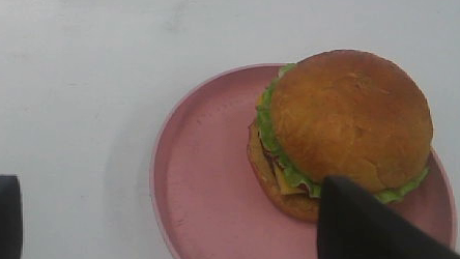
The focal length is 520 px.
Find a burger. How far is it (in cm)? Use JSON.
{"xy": [348, 121], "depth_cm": 31.0}
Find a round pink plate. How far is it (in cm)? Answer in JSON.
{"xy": [203, 191], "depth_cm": 38.8}
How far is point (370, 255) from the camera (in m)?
0.096
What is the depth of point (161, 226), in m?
0.345
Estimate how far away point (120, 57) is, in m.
0.479
